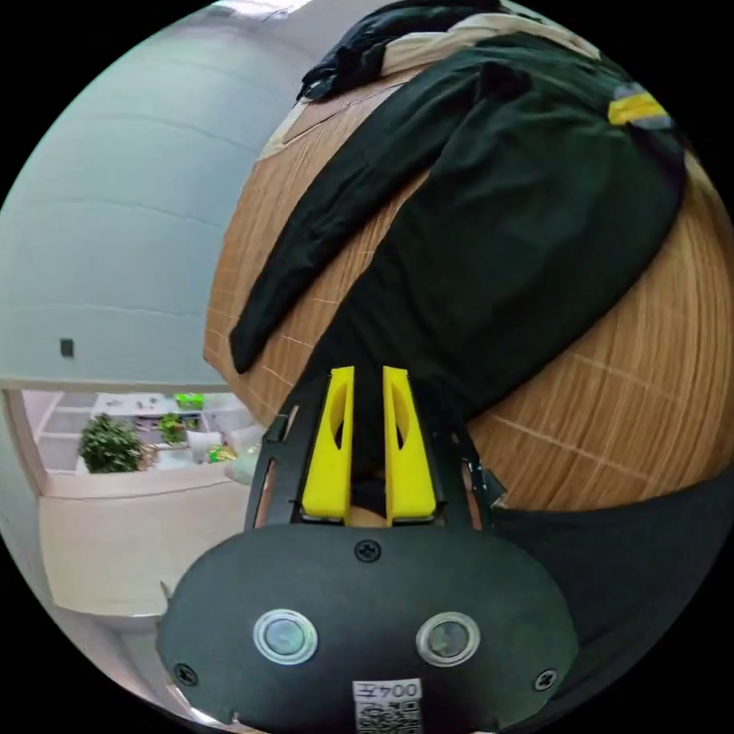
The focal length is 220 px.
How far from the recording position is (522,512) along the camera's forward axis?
6.53 inches

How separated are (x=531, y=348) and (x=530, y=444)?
0.302ft

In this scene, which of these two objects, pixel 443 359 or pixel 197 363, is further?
pixel 197 363

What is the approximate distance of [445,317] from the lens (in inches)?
8.73

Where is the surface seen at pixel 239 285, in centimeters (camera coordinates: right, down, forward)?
(-41.3, -26.8, 64.6)

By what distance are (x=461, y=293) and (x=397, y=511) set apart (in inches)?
8.22

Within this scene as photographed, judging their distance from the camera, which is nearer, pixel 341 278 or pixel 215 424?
pixel 341 278

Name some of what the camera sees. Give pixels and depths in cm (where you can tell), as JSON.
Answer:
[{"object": "bamboo mat", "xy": [660, 384]}, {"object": "black pants", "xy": [492, 225], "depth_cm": 18.4}, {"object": "plant", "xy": [109, 444]}]

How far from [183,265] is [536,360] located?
174.6cm

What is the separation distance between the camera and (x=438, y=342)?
0.228 m

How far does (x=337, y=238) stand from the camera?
1.105ft

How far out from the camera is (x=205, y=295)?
1263 millimetres

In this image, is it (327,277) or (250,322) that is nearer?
(327,277)

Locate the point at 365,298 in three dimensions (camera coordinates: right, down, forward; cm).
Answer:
(-0.3, -8.7, 28.2)

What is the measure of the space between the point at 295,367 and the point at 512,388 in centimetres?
35.2

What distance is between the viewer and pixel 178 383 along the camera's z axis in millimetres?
1231

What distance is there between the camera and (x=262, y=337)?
47.3 cm

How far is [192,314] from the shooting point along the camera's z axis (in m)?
1.225
